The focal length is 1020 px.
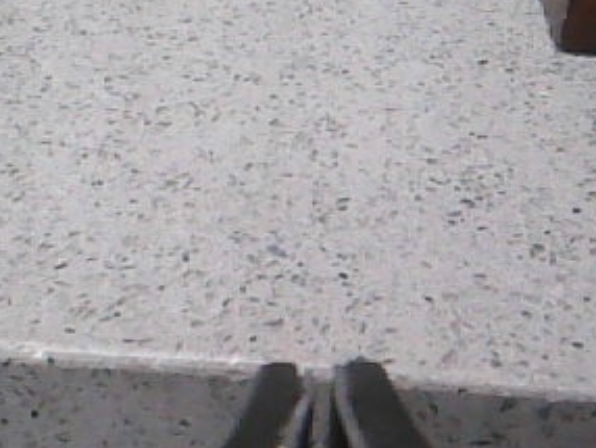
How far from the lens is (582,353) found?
19.7 centimetres

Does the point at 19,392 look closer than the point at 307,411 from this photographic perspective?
No

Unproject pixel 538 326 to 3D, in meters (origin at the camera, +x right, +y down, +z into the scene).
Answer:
(0.047, 0.020, 0.202)

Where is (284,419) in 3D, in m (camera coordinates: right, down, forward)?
(-0.001, 0.018, 0.099)

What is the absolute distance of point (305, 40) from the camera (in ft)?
0.936

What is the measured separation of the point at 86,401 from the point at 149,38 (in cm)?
12.1

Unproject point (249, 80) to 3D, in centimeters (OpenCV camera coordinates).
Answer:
(-1.3, -3.8, 26.9)

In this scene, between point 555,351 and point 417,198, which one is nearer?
point 555,351

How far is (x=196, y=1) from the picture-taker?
0.990 feet

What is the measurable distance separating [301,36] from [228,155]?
0.061m

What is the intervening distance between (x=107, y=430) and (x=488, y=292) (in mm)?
79

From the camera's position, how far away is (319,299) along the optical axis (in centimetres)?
20.6

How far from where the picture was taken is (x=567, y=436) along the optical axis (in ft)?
0.637

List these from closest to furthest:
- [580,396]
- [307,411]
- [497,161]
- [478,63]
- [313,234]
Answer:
[307,411], [580,396], [313,234], [497,161], [478,63]

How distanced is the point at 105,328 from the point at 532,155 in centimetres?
11.1

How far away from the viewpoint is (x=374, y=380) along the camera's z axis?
11.0 centimetres

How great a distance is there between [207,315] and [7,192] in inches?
2.31

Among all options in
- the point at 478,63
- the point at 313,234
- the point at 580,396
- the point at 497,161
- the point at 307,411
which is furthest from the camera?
the point at 478,63

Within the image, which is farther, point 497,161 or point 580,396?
point 497,161

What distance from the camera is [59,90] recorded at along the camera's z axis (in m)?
0.261

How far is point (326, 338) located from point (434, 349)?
2.1cm

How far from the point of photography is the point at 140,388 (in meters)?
0.194

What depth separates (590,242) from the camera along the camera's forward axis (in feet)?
0.727
